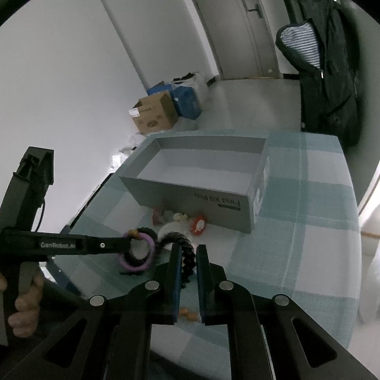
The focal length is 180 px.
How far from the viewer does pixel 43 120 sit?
2.282 ft

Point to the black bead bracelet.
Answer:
(185, 253)

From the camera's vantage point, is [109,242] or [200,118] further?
[200,118]

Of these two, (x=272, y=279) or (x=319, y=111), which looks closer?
(x=272, y=279)

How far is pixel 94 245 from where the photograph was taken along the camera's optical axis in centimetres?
15.7

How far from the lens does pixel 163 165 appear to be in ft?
1.029

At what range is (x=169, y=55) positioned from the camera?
142.0cm

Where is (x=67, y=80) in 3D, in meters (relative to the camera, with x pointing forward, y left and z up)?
(0.738, 0.717, 0.669)

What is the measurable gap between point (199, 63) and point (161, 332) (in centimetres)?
246.0

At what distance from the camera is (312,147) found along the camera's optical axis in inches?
9.74

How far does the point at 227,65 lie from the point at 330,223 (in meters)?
2.610

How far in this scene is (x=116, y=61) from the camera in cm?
97.1

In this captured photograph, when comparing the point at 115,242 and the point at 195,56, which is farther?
the point at 195,56

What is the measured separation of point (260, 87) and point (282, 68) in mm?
546

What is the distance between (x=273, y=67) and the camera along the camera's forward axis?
5.732 ft

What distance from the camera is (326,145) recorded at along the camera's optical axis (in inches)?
9.47

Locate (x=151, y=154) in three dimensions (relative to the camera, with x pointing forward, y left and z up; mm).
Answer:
(289, 62, 58)

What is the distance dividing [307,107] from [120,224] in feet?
1.766
